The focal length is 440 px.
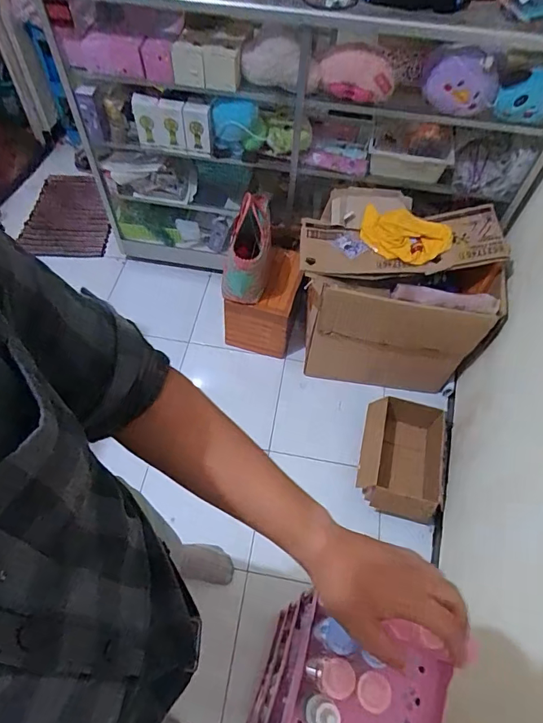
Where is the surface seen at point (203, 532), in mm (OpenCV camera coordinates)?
(-211, 530, 1364)

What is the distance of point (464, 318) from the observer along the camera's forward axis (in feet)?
4.308

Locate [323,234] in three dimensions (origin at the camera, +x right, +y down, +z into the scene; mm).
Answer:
(172, -419, 1471)

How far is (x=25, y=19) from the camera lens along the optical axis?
172.0 cm

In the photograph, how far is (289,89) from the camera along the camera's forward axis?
4.016ft

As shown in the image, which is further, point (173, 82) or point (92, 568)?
point (173, 82)

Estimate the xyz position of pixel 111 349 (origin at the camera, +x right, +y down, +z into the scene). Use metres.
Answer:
(-0.133, -0.010, 0.368)

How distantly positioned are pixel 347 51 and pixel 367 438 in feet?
3.842

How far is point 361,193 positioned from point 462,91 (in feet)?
1.252

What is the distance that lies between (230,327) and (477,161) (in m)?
1.007

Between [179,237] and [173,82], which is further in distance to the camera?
[179,237]

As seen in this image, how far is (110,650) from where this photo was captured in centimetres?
32.5

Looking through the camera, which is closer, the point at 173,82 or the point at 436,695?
the point at 436,695

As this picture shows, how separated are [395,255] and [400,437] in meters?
0.654

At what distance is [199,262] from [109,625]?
5.414ft

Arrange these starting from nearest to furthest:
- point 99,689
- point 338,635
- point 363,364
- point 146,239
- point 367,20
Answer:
point 99,689
point 338,635
point 367,20
point 363,364
point 146,239

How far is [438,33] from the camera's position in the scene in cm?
107.6

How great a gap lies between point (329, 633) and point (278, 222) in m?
1.543

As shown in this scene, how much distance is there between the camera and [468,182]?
4.760 ft

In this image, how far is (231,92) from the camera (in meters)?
1.221

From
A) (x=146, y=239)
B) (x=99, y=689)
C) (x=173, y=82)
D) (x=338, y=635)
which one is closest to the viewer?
(x=99, y=689)

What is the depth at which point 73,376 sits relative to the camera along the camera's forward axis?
32.4 cm

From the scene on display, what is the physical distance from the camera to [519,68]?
1.149m
